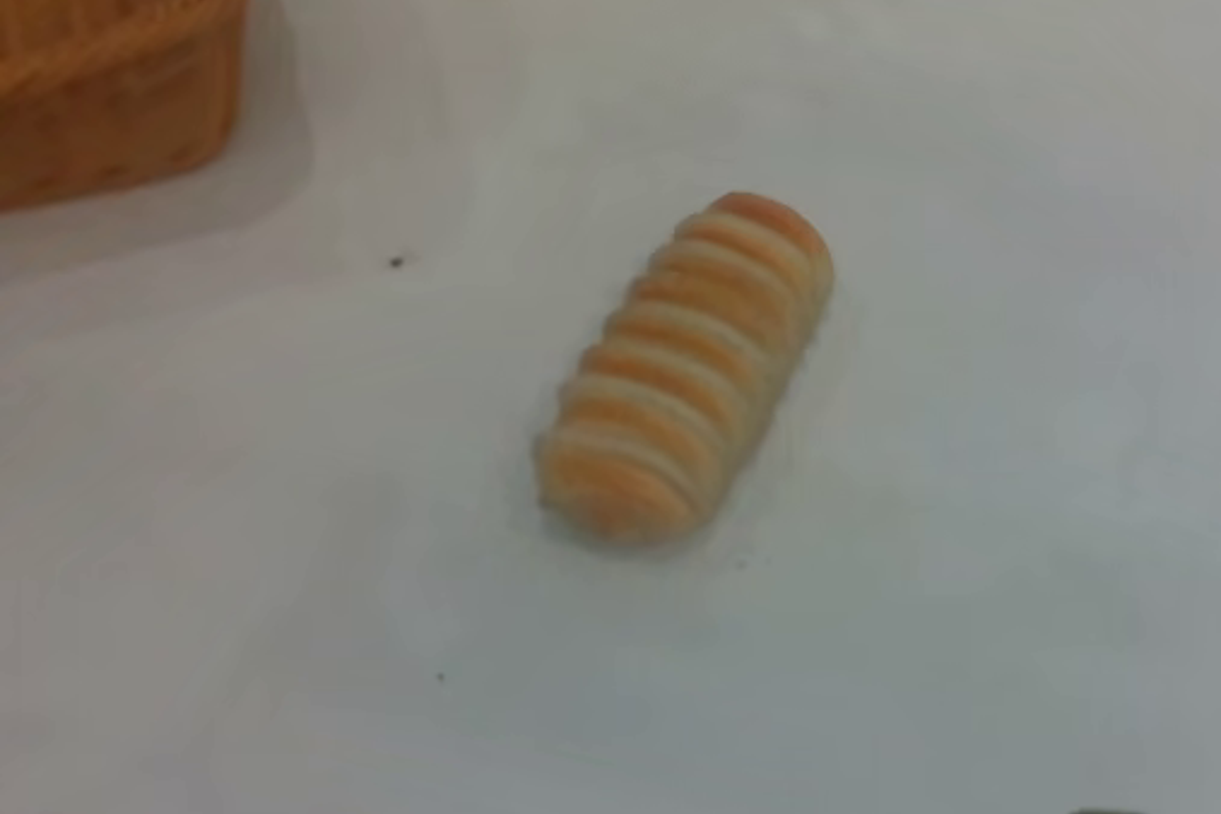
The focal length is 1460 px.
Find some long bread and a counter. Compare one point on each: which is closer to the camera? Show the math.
Long bread: at (680, 369), depth ~ 47.7 cm
Counter: at (1154, 446), depth ~ 52.9 cm
Comparison: 47.7 < 52.9
Closer: long bread
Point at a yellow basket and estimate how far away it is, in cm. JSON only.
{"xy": [109, 73], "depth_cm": 48.6}
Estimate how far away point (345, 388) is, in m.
0.516
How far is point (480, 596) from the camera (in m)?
0.478
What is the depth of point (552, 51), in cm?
61.1
